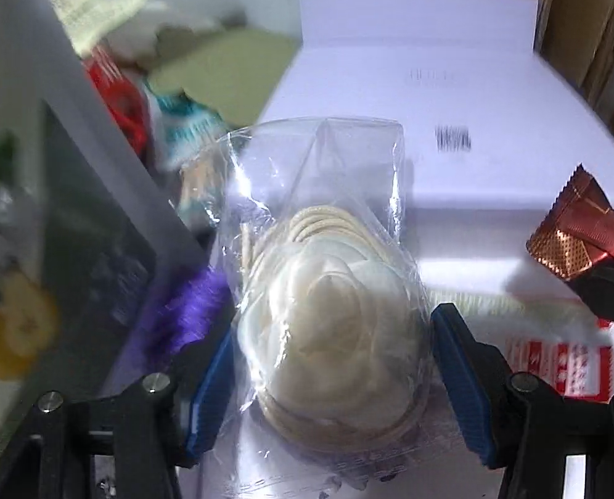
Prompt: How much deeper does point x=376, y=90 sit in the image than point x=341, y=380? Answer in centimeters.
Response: 14.0 centimetres

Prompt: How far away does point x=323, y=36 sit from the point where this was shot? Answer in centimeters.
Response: 30.4 centimetres

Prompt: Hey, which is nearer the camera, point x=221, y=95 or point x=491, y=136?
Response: point x=491, y=136

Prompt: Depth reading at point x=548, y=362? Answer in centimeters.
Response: 15.6 centimetres

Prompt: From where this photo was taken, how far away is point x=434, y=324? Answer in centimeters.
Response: 10.7 centimetres

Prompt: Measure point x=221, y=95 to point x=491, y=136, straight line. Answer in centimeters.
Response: 17.2 centimetres

